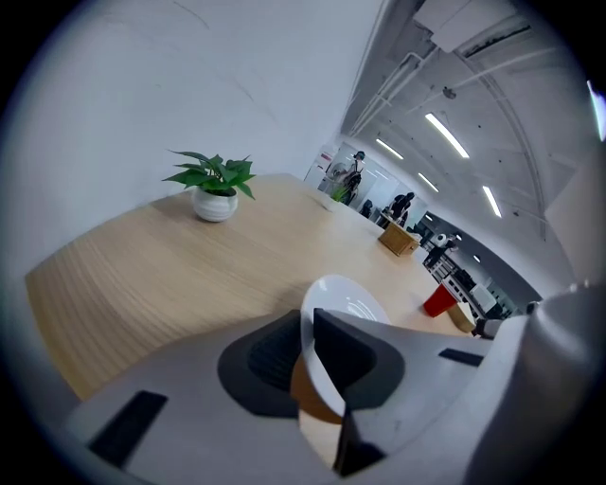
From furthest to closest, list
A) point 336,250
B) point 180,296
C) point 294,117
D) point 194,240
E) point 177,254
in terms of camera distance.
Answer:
point 294,117 > point 336,250 > point 194,240 > point 177,254 > point 180,296

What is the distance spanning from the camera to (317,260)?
0.762 ft

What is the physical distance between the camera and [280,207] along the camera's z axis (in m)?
0.334

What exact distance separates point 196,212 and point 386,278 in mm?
388

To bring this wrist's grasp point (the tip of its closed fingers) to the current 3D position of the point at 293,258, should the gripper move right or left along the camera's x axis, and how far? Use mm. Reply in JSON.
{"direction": "left", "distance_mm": 28}

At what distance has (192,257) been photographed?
12.3 cm

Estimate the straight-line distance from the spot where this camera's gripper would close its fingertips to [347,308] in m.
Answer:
0.064

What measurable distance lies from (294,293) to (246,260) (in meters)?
0.066

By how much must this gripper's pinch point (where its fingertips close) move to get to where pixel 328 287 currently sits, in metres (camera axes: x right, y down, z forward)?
(0.015, -0.003, 0.039)

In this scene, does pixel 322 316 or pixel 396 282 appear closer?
pixel 322 316

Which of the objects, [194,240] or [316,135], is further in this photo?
[316,135]

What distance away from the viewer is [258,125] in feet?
1.147

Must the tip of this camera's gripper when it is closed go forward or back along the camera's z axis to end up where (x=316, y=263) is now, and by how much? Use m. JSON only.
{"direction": "forward", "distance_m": 0.112}

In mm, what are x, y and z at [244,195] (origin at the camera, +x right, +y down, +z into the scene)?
(-137, -100, 294)

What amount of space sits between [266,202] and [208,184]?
20.2cm

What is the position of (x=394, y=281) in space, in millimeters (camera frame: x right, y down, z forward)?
(217, 103, 315)

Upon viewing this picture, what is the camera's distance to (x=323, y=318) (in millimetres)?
90

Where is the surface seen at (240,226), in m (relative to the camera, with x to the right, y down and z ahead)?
(-0.098, -0.020, 0.202)

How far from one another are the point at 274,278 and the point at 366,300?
0.390 ft

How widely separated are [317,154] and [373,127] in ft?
11.676

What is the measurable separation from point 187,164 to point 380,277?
1.271ft

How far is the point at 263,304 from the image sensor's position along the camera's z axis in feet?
0.412

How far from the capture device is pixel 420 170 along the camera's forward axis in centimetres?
412.1

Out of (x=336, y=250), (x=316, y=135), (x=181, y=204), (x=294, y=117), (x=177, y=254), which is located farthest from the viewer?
(x=316, y=135)

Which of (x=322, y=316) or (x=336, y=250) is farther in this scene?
(x=336, y=250)

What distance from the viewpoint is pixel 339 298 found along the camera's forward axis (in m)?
0.152

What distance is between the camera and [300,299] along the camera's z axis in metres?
0.151
